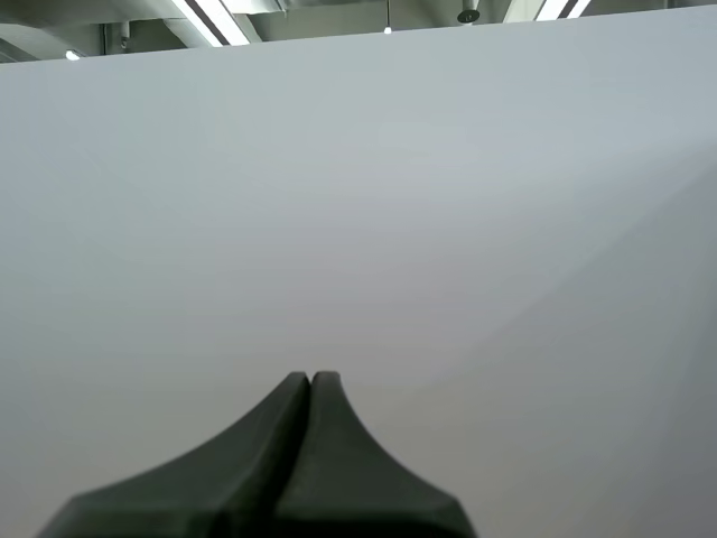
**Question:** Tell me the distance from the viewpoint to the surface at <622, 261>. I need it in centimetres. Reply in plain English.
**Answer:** The distance from the camera to the surface at <622, 261> is 53.5 centimetres.

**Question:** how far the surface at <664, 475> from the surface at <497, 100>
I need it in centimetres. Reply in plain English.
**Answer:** The vector from the surface at <664, 475> to the surface at <497, 100> has a length of 51.2 centimetres.

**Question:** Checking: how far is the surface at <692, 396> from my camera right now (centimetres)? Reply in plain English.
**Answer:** The surface at <692, 396> sits 52.7 centimetres from the camera.

